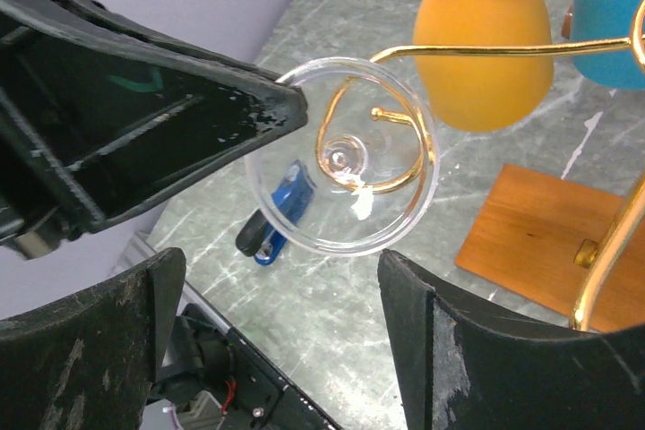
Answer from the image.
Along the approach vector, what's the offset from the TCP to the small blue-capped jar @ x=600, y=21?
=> Around 147 mm to go.
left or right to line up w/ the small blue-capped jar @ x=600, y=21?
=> Pretty sure it's right.
